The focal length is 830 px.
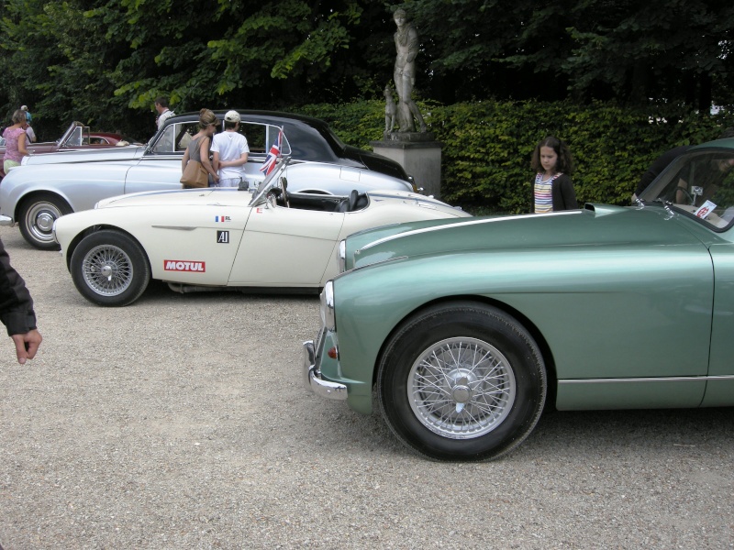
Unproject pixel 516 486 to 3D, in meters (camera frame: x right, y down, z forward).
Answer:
(0.68, 0.97, 3.80)

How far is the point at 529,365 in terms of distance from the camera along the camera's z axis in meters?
3.92

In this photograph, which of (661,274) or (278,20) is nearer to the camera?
(661,274)

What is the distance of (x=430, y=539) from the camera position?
131 inches

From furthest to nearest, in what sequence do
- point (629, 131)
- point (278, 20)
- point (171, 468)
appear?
point (278, 20)
point (629, 131)
point (171, 468)

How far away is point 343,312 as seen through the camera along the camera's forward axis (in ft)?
13.1

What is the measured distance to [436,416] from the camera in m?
4.05

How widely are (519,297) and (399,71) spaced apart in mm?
10845

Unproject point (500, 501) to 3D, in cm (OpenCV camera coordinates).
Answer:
(58, 100, 365)

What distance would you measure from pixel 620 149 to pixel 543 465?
8.83m

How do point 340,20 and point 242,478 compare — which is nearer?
point 242,478

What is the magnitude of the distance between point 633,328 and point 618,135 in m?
8.61

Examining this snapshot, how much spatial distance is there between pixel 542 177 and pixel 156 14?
1316 centimetres

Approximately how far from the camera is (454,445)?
13.1 feet

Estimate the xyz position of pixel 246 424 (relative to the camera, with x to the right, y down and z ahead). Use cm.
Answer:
(-67, 83, 460)

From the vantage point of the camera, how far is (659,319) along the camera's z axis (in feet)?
12.8

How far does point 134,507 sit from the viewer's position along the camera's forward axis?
3607 mm

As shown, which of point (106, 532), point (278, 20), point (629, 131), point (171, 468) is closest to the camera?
point (106, 532)

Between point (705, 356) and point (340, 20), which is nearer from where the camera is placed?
point (705, 356)

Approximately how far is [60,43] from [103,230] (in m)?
15.6

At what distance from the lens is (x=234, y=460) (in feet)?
13.5

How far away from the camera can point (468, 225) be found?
4781 millimetres

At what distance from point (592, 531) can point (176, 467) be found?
194cm
